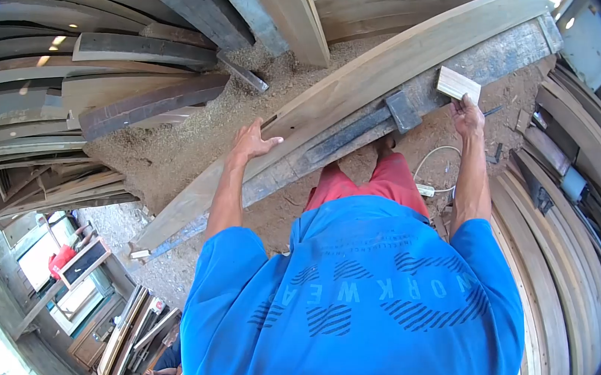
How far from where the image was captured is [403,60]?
44.4 cm

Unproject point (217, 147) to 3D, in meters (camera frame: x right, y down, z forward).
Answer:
(-0.433, -0.211, 1.134)

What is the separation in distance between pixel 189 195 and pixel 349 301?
0.677 meters

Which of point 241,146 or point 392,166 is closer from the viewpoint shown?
point 241,146

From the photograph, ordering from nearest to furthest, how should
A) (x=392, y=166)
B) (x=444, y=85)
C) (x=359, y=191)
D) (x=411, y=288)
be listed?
(x=411, y=288) → (x=444, y=85) → (x=359, y=191) → (x=392, y=166)

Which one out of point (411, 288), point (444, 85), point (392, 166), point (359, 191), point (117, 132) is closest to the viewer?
point (411, 288)

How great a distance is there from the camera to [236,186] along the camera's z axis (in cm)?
49.4

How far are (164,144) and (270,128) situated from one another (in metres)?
0.889

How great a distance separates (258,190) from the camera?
0.752 meters

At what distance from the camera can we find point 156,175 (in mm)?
1239

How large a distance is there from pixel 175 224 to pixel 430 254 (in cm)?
93.1

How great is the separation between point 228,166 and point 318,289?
1.154ft

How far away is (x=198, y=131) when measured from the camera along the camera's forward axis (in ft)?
3.606

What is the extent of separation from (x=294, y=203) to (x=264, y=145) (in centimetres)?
96.0

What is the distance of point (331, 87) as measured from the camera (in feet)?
1.609

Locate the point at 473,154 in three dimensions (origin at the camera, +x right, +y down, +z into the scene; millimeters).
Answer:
(387, -74, 400)

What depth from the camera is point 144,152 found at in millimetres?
1100

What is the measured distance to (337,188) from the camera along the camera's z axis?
711mm

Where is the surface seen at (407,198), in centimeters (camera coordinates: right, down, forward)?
(29.2, 2.9, 58.1)

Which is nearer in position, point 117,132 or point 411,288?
point 411,288

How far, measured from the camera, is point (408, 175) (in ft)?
2.213

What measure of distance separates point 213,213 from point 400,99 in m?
0.525
